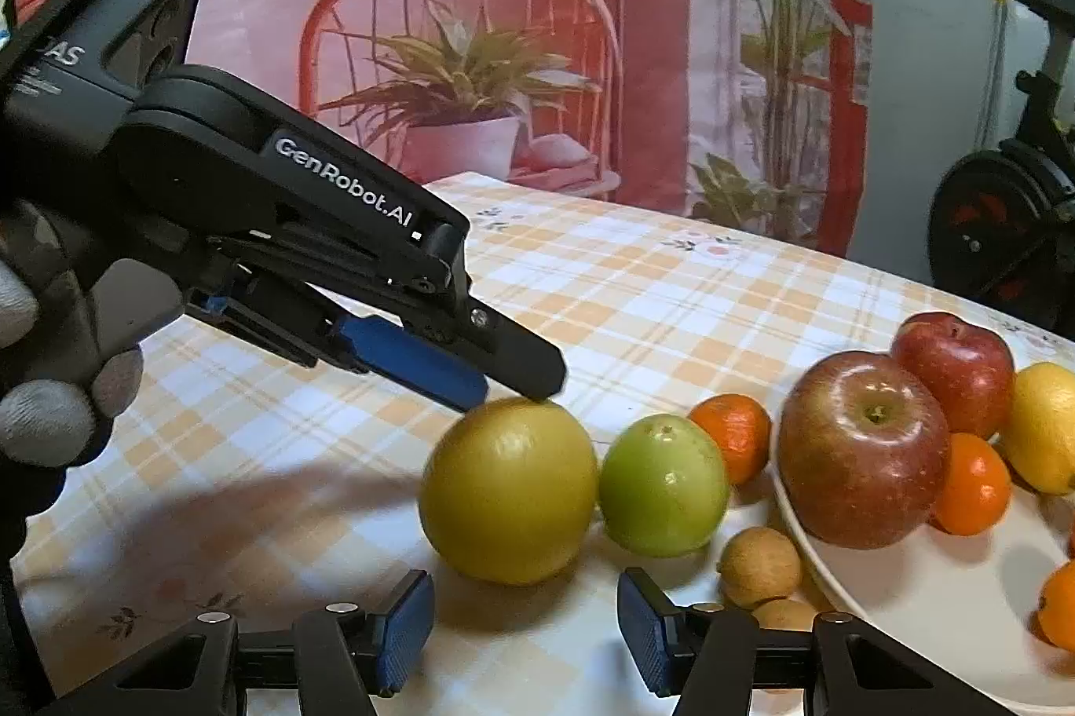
the big yellow fruit @ column 508, row 491 physical width (m):
0.055
real distance the big yellow fruit @ column 508, row 491 to the checked cloth @ column 279, row 469 (m):
0.135
camera-to-big yellow fruit @ column 508, row 491 distance (m):
0.165
the green fruit @ column 663, row 485 vs the orange @ column 732, row 437 closest:
green fruit
the plate @ column 946, row 601 vs the checked cloth @ column 279, row 469 nearer:
plate
